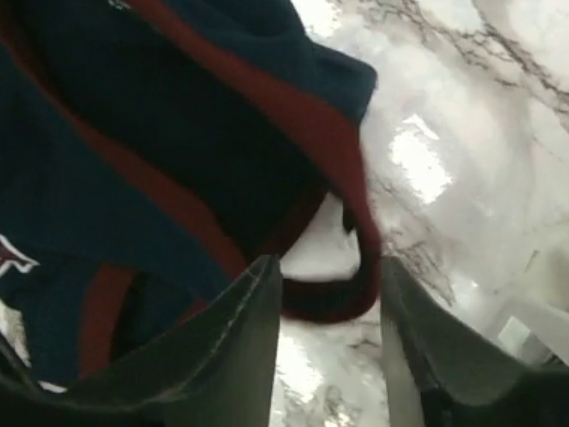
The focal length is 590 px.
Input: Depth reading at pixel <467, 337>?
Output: 8.9 centimeters
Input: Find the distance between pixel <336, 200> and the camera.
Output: 30.6 centimeters
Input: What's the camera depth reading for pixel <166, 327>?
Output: 30.3 centimeters
